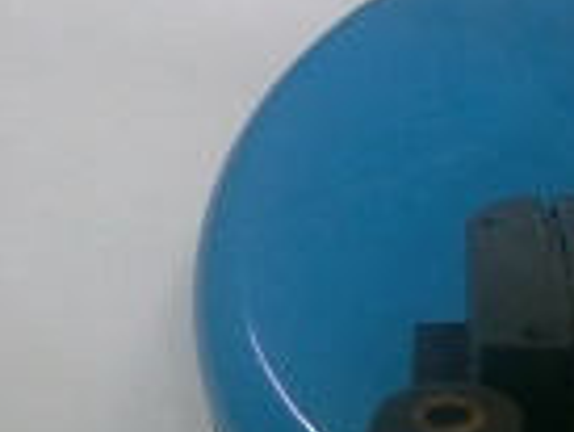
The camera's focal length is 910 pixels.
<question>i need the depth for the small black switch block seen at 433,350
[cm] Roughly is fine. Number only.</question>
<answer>9</answer>
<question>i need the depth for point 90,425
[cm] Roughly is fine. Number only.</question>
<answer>16</answer>
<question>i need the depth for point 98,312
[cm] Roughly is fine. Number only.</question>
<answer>17</answer>
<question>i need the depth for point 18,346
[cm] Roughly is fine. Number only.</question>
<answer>17</answer>
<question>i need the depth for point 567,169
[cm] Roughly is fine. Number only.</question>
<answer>13</answer>
